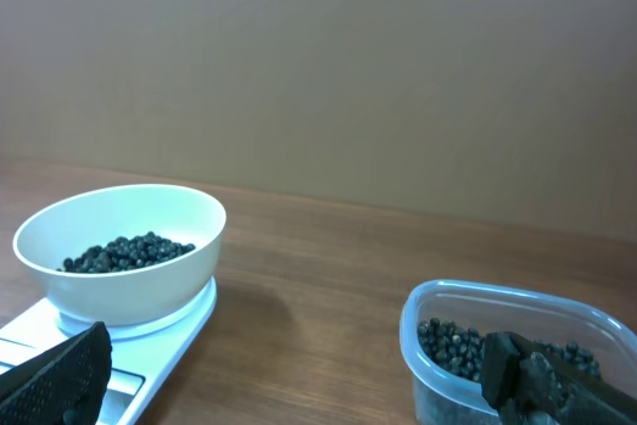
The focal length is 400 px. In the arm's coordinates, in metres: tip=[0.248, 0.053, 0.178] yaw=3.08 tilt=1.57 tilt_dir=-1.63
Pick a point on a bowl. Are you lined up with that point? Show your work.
Bowl: at (127, 297)
Where the gripper would land if it went straight down: below the picture
Offset right in the picture ~ -0.123 m
Offset up in the picture ~ 0.157 m
Picture right, in the arm's axes = (cos(yaw), sin(yaw)) = (cos(3.08), sin(3.08)) = (-0.998, 0.062)
Picture up, in the arm's axes = (-sin(yaw), cos(yaw)) = (-0.062, -0.998)
Move = offset right * picture right + offset up * picture up = -0.123 * (-0.998, 0.062) + 0.157 * (-0.062, -0.998) = (0.113, -0.164) m
New position = tip + move = (0.248, 0.053) + (0.113, -0.164) = (0.361, -0.111) m
Distance to move = sqrt(0.113**2 + (-0.164)**2) = 0.199 m
Lined up (within 0.02 m)? 0.199 >= 0.02, so no
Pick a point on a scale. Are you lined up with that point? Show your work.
Scale: at (151, 344)
Where the gripper would land if it went straight down: below the picture
Offset right in the picture ~ -0.117 m
Offset up in the picture ~ 0.169 m
Picture right, in the arm's axes = (cos(yaw), sin(yaw)) = (cos(3.08), sin(3.08)) = (-0.998, 0.062)
Picture up, in the arm's axes = (-sin(yaw), cos(yaw)) = (-0.062, -0.998)
Move = offset right * picture right + offset up * picture up = -0.117 * (-0.998, 0.062) + 0.169 * (-0.062, -0.998) = (0.106, -0.176) m
New position = tip + move = (0.248, 0.053) + (0.106, -0.176) = (0.354, -0.123) m
Distance to move = sqrt(0.106**2 + (-0.176)**2) = 0.205 m
Lined up (within 0.02 m)? 0.205 >= 0.02, so no
